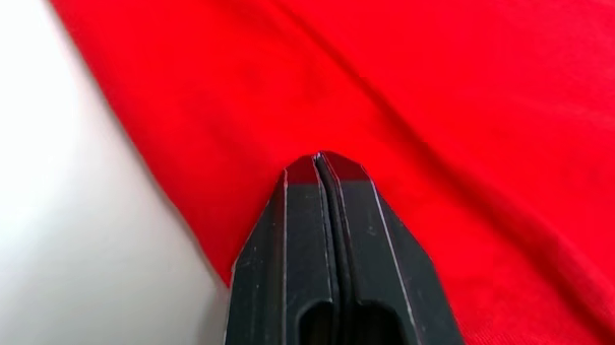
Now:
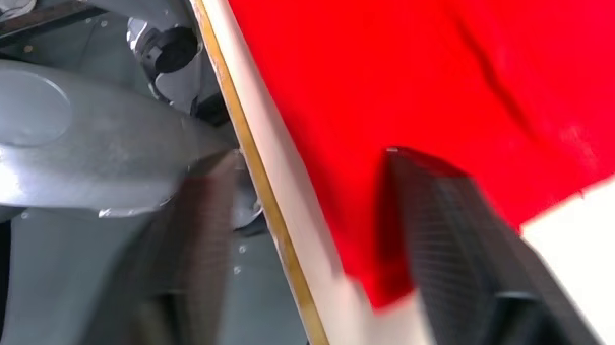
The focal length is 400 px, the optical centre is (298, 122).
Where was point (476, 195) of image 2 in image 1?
on the gripper
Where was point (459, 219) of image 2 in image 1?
on the gripper
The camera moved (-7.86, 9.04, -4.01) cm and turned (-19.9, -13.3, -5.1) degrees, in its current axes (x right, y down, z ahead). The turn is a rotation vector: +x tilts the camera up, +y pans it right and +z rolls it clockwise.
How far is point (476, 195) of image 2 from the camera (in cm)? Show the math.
In image 1: it moves with the camera, so can't triangulate
Depth by eye ≈ 7.0 cm
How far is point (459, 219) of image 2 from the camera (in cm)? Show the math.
In image 1: it moves with the camera, so can't triangulate
Depth by eye ≈ 6.7 cm
